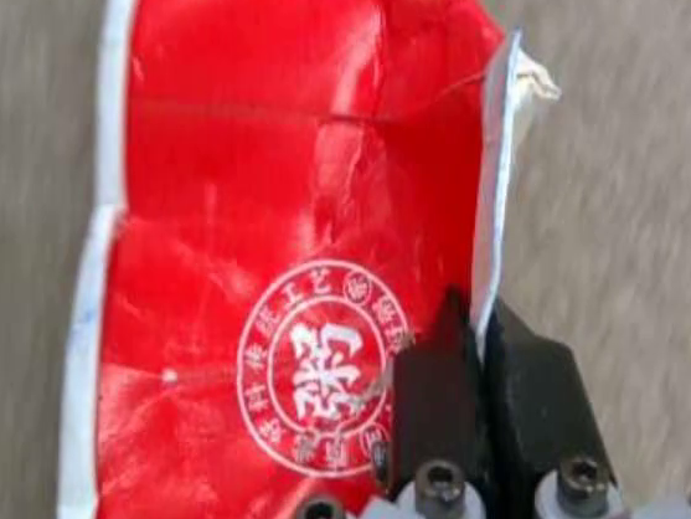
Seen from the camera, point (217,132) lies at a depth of seven inches.
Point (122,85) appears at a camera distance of seven inches.
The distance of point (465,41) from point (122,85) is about four inches.
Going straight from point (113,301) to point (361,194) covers three inches.
